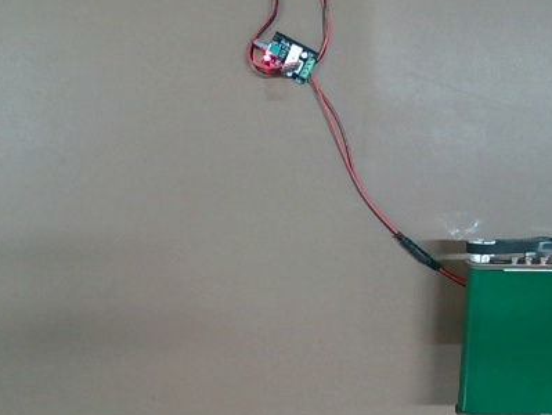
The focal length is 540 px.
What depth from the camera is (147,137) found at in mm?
562

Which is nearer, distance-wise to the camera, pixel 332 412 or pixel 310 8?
pixel 310 8

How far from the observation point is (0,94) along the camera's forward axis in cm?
55.2

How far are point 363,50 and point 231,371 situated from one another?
371 millimetres

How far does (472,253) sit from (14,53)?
0.502 meters

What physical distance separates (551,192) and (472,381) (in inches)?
8.66

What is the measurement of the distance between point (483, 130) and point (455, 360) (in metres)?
0.253

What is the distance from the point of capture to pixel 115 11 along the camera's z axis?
0.550m

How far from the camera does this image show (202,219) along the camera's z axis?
571mm

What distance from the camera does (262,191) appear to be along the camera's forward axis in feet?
1.873

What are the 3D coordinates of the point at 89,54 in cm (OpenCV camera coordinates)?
(-19.2, -15.6, 55.2)

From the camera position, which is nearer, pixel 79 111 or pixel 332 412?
pixel 79 111

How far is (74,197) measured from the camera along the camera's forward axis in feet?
1.850

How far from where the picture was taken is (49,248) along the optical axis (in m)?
0.567

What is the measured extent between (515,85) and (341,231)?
0.236 metres

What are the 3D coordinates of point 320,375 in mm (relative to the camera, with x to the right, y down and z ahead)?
(49, 188, 591)

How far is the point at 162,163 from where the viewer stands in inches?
22.23

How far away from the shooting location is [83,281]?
57.2cm

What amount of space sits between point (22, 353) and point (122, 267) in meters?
0.150

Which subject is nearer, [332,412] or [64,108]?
[64,108]

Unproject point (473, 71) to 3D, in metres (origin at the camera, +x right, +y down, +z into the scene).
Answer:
(0.205, -0.141, 0.568)
